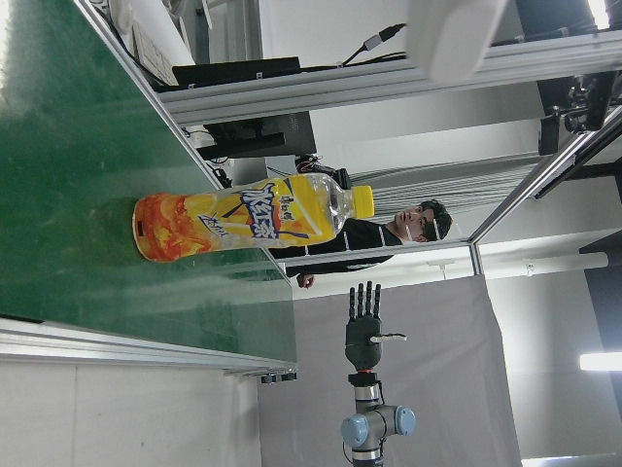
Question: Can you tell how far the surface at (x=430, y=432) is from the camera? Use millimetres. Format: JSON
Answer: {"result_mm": 1639}

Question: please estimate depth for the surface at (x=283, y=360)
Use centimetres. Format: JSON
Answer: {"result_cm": 120.9}

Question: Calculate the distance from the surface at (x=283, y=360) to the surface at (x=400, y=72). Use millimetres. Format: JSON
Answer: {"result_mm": 814}

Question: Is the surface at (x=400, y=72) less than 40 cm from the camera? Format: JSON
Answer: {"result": false}

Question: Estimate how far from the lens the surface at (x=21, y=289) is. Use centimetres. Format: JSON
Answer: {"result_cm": 25.5}

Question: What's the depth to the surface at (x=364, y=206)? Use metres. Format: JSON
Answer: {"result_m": 0.426}

